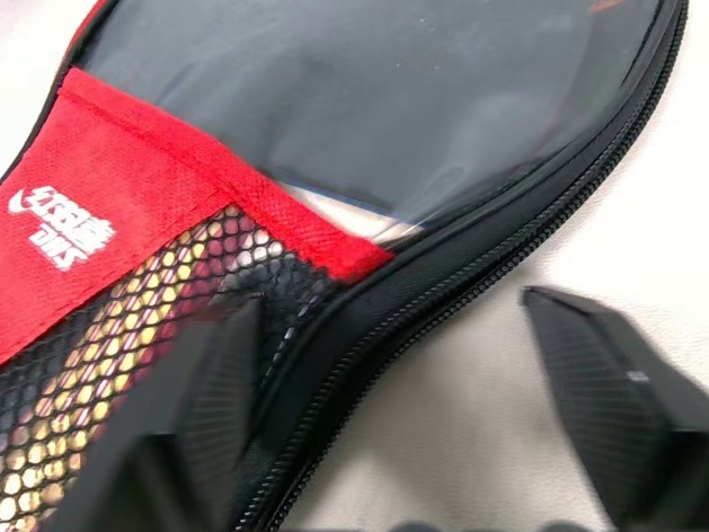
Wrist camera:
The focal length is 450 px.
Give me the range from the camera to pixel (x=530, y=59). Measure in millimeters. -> 120 mm
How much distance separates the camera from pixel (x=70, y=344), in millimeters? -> 107 mm
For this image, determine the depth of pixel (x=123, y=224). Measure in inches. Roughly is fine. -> 5 in
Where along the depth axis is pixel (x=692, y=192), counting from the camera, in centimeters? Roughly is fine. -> 12 cm
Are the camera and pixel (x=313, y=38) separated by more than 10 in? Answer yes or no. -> no
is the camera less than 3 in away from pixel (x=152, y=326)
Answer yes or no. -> no
